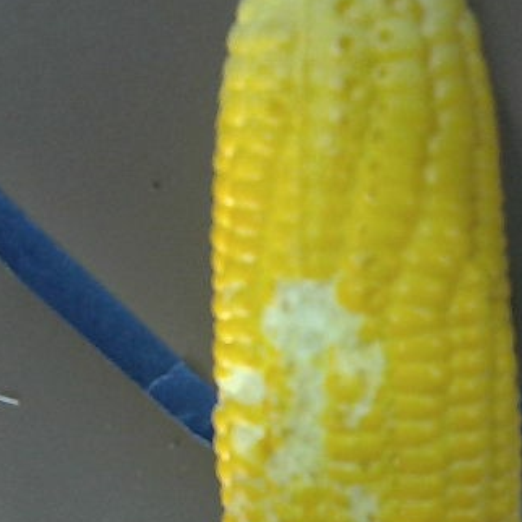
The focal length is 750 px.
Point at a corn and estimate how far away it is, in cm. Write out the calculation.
Position in the image: (365, 419)
Edge pixels: (214, 336), (511, 331)
Apparent span = √((511 − 214)² + (336 − 331)²) = 297 px
Real span ≈ 4.6 cm
Distance = focal length × real span ÷ apparent span = 750 × 4.6 ÷ 297 = 11.6 cm
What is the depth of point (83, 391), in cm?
14.6
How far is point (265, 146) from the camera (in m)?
0.107
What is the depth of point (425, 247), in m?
0.106
